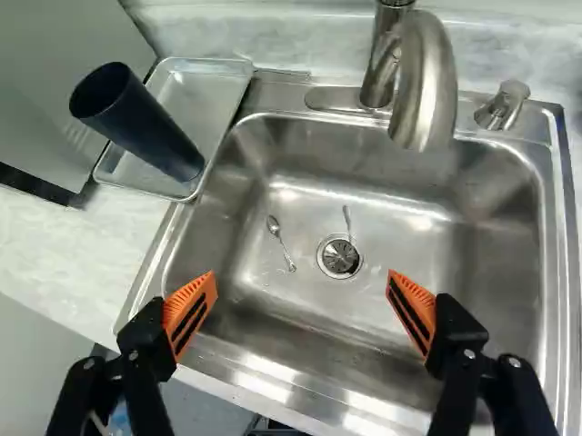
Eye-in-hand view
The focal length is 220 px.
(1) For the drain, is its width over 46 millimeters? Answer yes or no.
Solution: Yes
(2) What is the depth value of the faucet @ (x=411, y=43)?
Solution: 170 millimeters
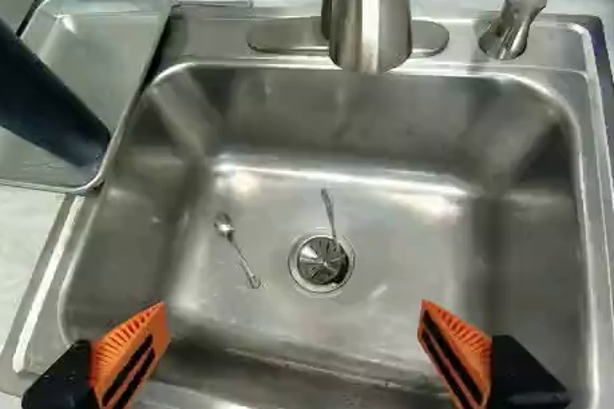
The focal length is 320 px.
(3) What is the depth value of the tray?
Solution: 494 millimeters
